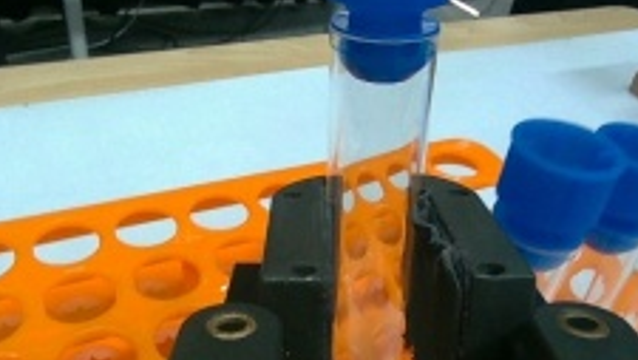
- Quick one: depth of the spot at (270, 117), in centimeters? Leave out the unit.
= 34.5
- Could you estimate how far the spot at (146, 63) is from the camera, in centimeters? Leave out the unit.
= 43.5
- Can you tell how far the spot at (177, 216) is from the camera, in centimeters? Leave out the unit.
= 18.6
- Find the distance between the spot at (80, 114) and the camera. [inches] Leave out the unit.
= 12.9
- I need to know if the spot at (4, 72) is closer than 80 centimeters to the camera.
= Yes
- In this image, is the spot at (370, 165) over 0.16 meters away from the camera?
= No
